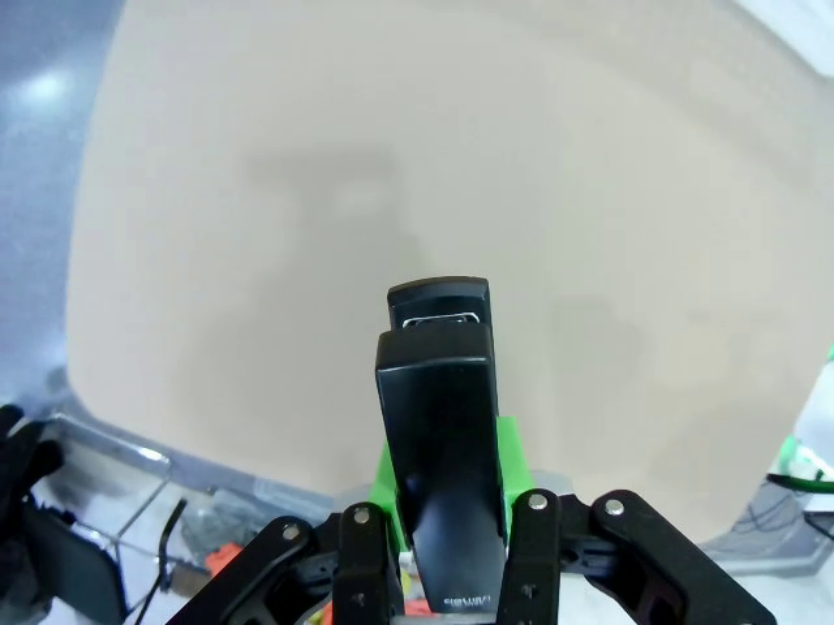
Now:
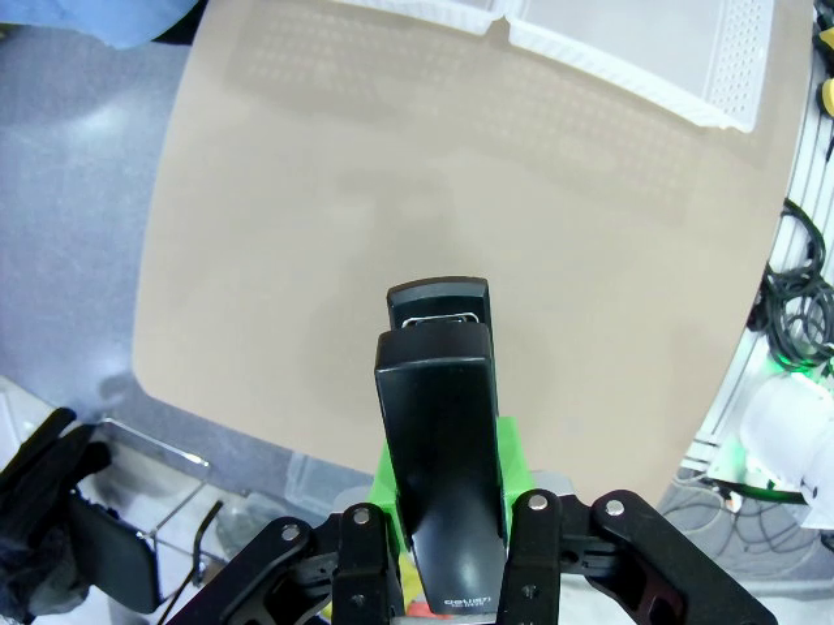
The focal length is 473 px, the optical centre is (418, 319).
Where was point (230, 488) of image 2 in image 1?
[193, 486]
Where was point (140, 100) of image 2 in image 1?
[89, 56]
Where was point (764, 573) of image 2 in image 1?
[749, 552]
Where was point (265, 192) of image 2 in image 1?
[265, 105]
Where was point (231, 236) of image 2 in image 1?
[208, 175]
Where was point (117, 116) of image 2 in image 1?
[64, 75]
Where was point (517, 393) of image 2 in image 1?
[617, 399]
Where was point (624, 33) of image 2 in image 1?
out of view
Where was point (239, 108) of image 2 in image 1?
out of view
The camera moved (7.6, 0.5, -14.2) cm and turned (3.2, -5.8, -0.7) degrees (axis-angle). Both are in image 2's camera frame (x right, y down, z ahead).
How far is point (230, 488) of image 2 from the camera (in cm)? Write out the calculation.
Same point in image 1: (193, 486)
Lens distortion: too large to triangulate
Depth by eye ≈ 156.7 cm
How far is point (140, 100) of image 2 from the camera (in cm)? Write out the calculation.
Same point in image 1: (89, 56)
Lens distortion: too large to triangulate
Depth by eye ≈ 123.3 cm
